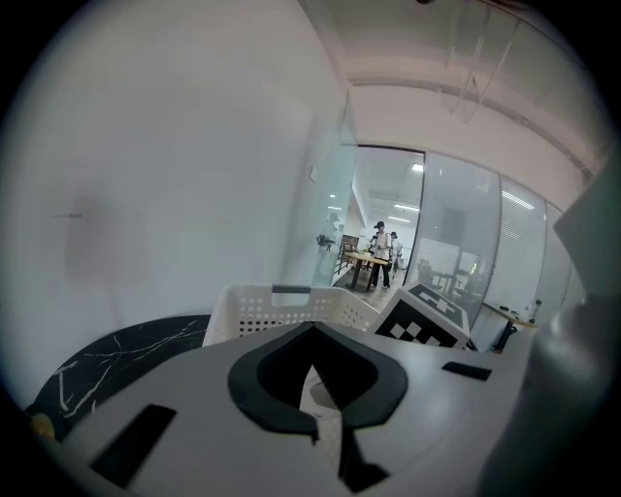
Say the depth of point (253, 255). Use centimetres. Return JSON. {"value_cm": 64.3}
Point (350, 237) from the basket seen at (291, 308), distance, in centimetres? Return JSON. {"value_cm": 303.8}
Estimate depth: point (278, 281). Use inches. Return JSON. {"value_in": 34.3}
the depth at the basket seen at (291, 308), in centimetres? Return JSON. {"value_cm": 28.1}
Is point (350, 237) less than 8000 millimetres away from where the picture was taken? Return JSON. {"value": true}
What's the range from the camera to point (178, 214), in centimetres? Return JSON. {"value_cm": 32.3}
